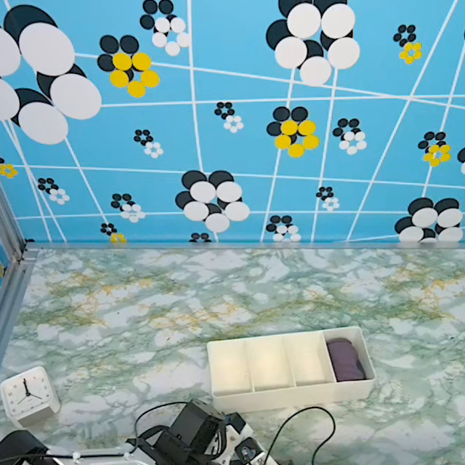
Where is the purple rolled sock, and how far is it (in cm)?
(345, 360), 97.0 cm
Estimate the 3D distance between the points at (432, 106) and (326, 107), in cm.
19.7
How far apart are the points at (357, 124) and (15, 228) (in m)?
0.783
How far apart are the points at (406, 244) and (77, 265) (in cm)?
75.8
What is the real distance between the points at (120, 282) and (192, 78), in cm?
44.9
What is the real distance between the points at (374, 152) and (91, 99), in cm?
56.1
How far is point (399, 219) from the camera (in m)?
1.224
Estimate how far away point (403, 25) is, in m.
0.897
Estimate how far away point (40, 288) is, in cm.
114.9
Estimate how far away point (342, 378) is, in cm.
94.0
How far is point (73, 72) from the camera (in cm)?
95.0
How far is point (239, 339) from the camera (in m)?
1.059
